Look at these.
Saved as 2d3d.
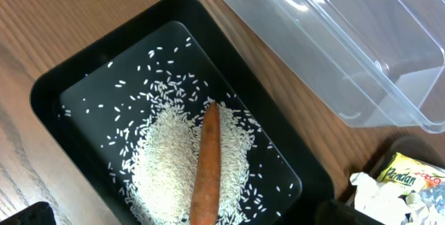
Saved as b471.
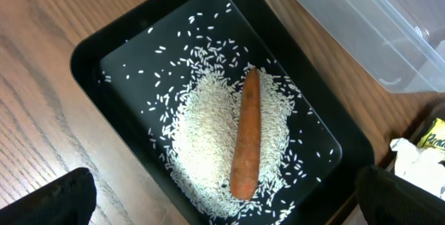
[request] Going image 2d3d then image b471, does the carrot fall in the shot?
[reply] no
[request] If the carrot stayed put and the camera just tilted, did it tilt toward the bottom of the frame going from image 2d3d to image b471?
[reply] yes
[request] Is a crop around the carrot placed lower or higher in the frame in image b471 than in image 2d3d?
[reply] higher
